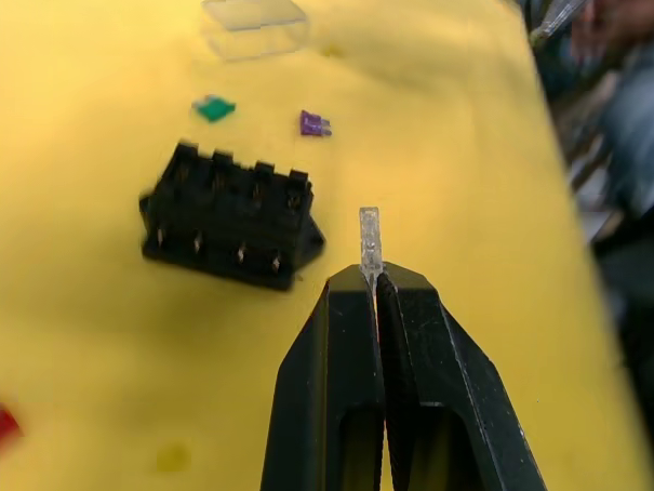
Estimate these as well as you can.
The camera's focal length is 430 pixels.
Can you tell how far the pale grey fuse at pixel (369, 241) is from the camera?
Somewhere near 10.2 centimetres.

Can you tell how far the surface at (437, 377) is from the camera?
Somewhere near 6.1 centimetres.

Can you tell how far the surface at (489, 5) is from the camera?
Somewhere near 40.7 centimetres.

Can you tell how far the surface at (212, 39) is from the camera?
Somewhere near 27.9 centimetres.

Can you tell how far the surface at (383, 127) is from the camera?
Somewhere near 25.8 centimetres.

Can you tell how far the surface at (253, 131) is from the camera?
Somewhere near 23.4 centimetres.

